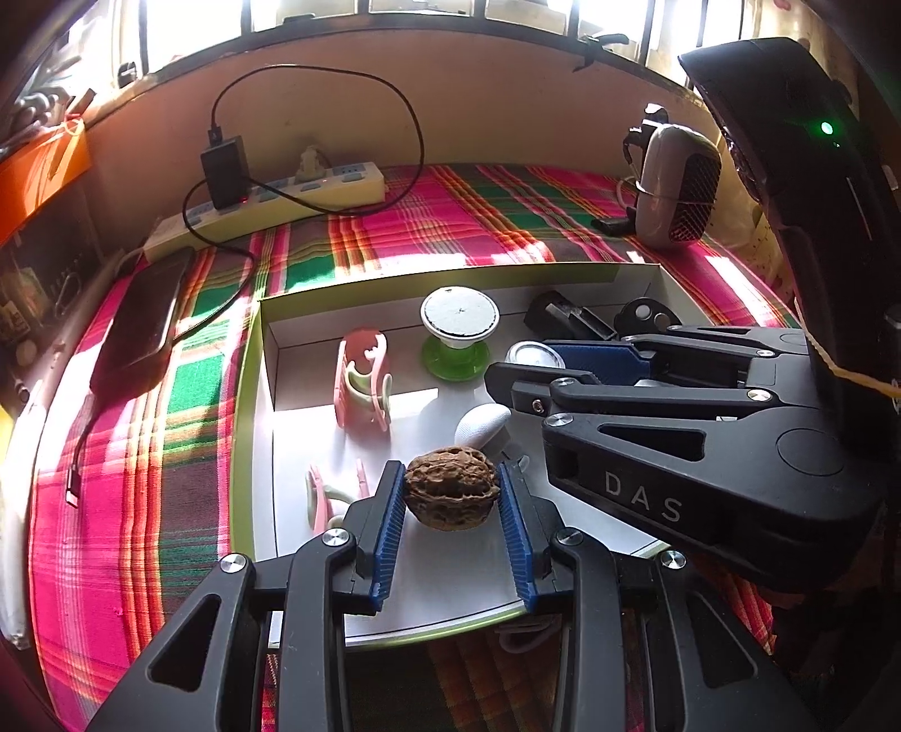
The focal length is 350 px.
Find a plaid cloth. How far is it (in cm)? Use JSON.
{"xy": [508, 214], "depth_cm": 29.6}
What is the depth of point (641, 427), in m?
0.068
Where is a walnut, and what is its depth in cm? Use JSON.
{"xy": [451, 489], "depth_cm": 10.5}
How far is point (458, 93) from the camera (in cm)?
32.0
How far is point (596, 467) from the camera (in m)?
0.071
